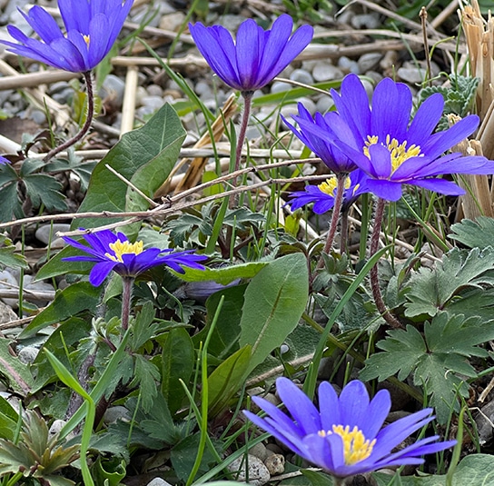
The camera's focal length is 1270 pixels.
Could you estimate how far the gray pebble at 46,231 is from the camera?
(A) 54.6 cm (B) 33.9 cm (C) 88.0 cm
(B) 33.9 cm

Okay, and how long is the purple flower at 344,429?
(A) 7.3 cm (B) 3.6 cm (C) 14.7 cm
(B) 3.6 cm

